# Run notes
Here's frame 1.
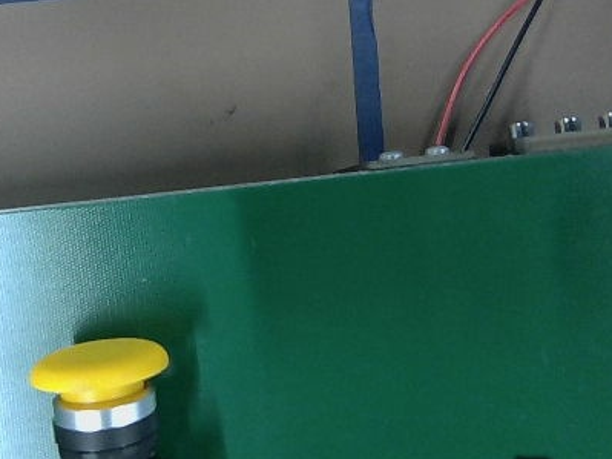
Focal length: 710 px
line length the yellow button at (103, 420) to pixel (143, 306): 38 mm.
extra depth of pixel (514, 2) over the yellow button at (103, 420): 96 mm.
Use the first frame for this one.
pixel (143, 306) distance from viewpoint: 219 mm.
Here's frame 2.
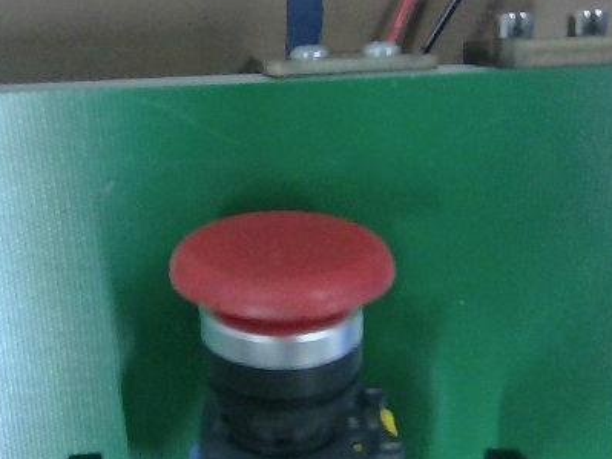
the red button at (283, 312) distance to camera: 120 mm.
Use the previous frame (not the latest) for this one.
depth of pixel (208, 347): 221 mm.
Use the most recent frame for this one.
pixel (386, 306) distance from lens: 154 mm.
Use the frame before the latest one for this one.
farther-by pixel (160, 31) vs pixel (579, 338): 58 mm.
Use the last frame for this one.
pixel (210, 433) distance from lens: 135 mm.
